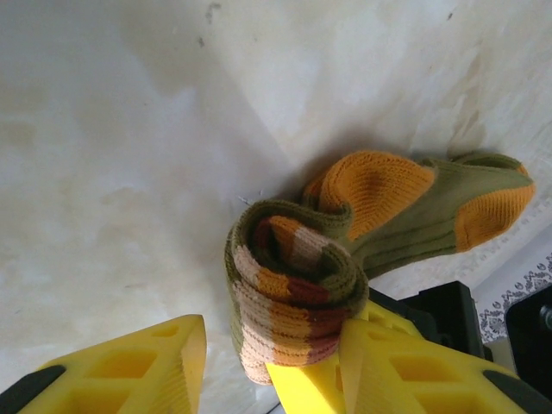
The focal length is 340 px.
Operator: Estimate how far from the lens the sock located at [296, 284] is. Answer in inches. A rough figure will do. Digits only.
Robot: 3
